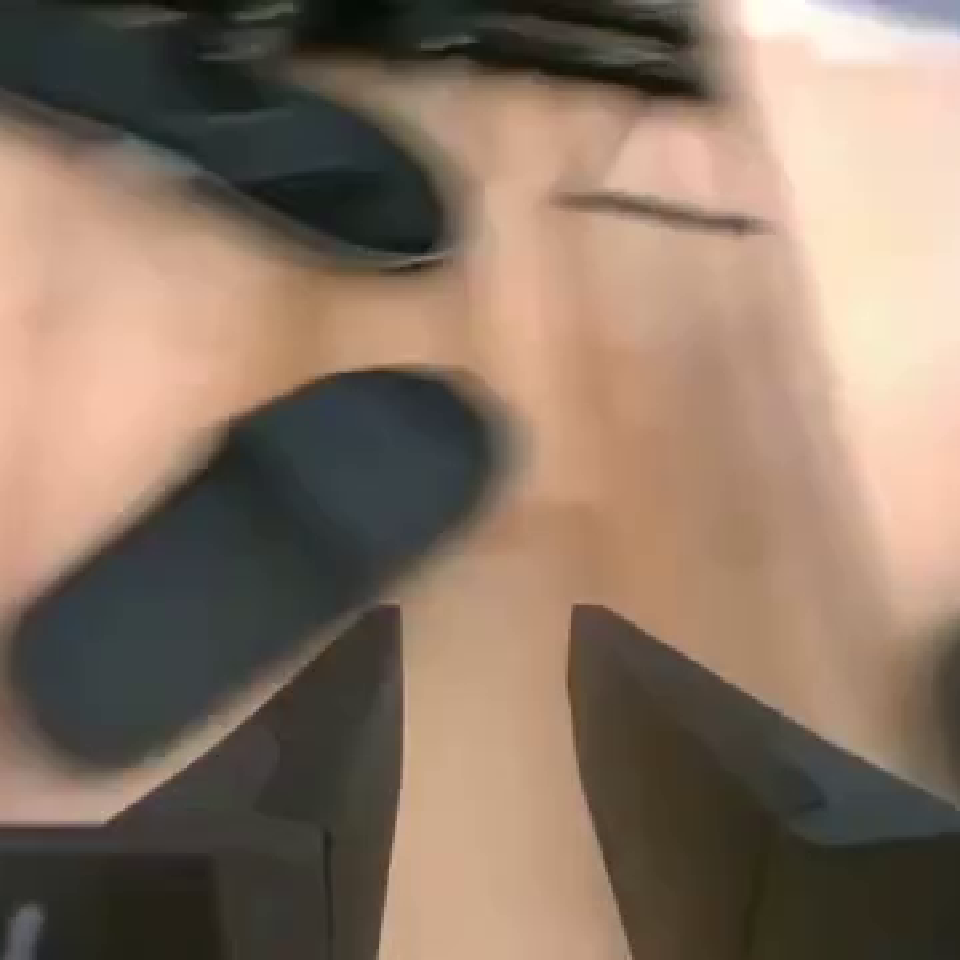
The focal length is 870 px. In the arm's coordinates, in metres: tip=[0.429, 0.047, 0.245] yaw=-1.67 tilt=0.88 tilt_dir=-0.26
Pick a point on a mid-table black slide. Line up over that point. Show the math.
Mid-table black slide: pixel (348, 470)
Spot straight below the gripper: (313, 851)
Offset right in the image ≈ 0.001 m
Offset up in the image ≈ 0.133 m
Image right, in the arm's axes = (cos(yaw), sin(yaw)) = (cos(-1.67), sin(-1.67)) = (-0.099, -0.995)
Image up, in the arm's axes = (-sin(yaw), cos(yaw)) = (0.995, -0.099)
Move = offset right × image right + offset up × image up = 0.001 × (-0.099, -0.995) + 0.133 × (0.995, -0.099) = (0.132, -0.014) m
Target = tip + move = (0.429, 0.047) + (0.132, -0.014) = (0.561, 0.033) m
Distance to move = √(0.132² + (-0.014)²) = 0.133 m
Lined up to begin with (within 0.02 m)? 0.133 ≥ 0.02, so no
